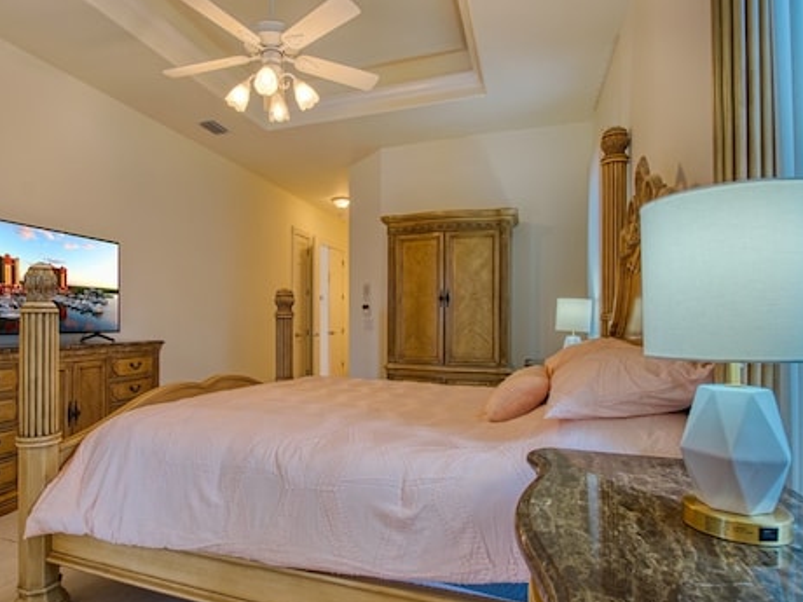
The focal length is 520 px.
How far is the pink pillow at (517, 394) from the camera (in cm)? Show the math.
Edges: (484, 411), (550, 378)
Actual span ~ 25.8 cm
Span in pixels = sqrt((550 - 484)**2 + (411 - 378)**2) = 74 px
Distance = focal length * actual span / span in pixels = 520 * 25.8 / 74 = 181.3 cm
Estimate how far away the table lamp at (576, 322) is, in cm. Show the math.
Edges: (566, 297), (566, 347)
Actual span ~ 33.8 cm
Span in pixels = 347 - 297 = 50 px
Distance = focal length * actual span / span in pixels = 520 * 33.8 / 50 = 351.5 cm
